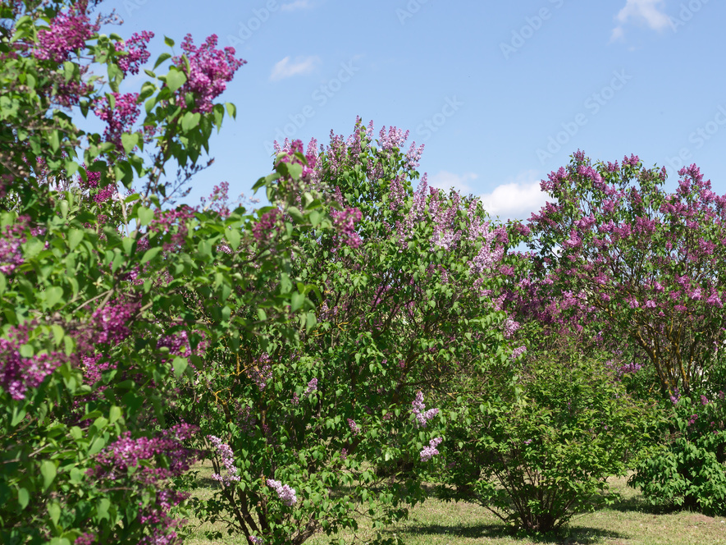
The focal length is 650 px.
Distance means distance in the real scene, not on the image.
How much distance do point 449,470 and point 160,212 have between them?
10.5 meters

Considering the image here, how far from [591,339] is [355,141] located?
11505mm

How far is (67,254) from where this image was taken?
3.37m

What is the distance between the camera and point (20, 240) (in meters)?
3.02

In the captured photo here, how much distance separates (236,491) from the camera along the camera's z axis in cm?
797

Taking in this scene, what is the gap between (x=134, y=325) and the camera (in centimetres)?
373

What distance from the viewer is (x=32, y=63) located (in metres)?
3.45

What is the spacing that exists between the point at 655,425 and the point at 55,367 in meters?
12.8

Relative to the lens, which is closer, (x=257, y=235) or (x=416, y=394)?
(x=257, y=235)

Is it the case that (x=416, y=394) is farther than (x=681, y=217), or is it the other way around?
(x=681, y=217)

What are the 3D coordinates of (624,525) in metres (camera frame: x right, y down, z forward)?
(5.97, 5.78, 14.89)

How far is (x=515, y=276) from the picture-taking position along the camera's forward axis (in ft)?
47.5

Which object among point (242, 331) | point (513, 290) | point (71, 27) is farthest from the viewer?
point (513, 290)

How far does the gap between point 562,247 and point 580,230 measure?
63 centimetres

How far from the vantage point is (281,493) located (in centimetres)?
630

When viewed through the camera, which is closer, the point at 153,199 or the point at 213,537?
the point at 153,199

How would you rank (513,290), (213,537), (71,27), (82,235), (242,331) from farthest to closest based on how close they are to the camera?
(513,290) > (213,537) > (242,331) > (71,27) > (82,235)

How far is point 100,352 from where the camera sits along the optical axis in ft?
16.0

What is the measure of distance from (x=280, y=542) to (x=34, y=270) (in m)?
4.96

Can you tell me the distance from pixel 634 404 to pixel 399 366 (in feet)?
23.5

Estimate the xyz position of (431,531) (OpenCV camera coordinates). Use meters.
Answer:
(1.52, 5.77, 14.52)

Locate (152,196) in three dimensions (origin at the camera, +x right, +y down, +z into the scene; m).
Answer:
(-1.20, -0.43, 3.71)

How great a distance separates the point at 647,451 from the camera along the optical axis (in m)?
12.8
